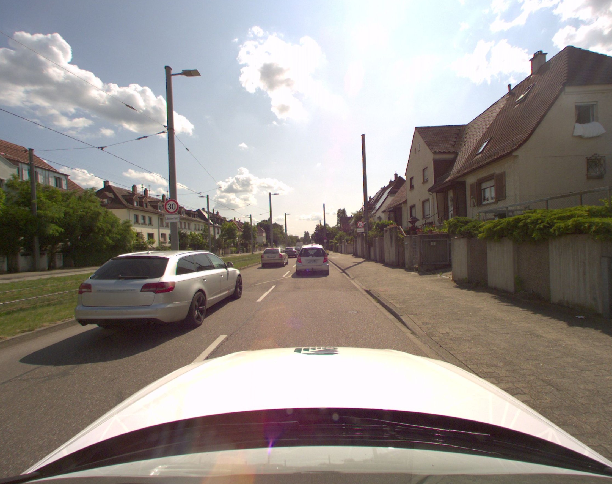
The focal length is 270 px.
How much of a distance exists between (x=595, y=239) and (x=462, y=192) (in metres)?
12.6

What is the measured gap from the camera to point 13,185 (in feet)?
85.8

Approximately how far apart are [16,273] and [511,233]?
108 feet

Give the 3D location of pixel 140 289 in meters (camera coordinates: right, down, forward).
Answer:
(-2.49, 0.71, 4.09)

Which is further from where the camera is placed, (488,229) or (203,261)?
(488,229)

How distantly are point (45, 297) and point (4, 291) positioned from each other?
14.3 ft

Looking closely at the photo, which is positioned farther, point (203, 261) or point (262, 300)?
point (262, 300)

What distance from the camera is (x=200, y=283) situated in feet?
17.6

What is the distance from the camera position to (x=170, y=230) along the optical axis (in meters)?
55.8

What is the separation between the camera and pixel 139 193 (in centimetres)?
5467

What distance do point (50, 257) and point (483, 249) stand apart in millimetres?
34798

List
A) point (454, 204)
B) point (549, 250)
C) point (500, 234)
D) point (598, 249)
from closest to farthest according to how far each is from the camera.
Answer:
point (598, 249), point (549, 250), point (500, 234), point (454, 204)

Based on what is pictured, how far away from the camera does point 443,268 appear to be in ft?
38.8

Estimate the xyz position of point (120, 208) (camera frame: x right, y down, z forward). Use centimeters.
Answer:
(-2896, -510, 4261)

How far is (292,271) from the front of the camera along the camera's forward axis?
1566cm

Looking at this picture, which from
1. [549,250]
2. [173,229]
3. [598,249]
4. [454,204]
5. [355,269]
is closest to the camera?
[598,249]

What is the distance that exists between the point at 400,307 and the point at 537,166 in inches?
440

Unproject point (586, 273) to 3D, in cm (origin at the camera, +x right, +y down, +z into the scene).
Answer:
(507, 57, 468)

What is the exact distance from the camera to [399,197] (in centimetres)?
3080

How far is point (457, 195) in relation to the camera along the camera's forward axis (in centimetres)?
1598

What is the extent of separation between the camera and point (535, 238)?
17.7 ft

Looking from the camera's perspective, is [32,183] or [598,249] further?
[32,183]

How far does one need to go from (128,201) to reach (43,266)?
74.8ft
